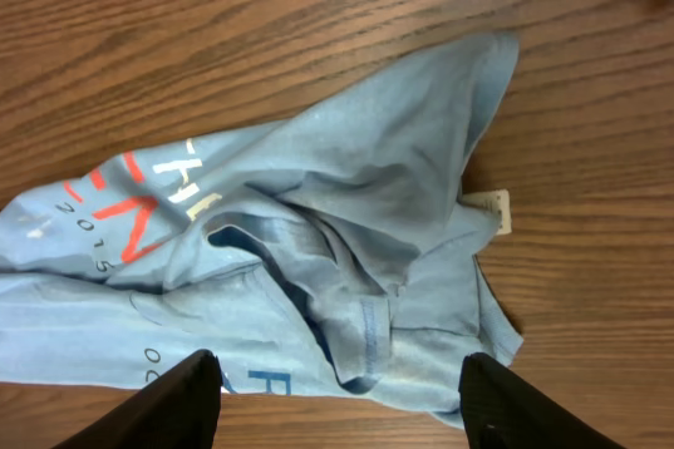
How far must I translate sideways so my jaws align with the small white tag? Reply in plain English.
=> Something like 0.082m right.
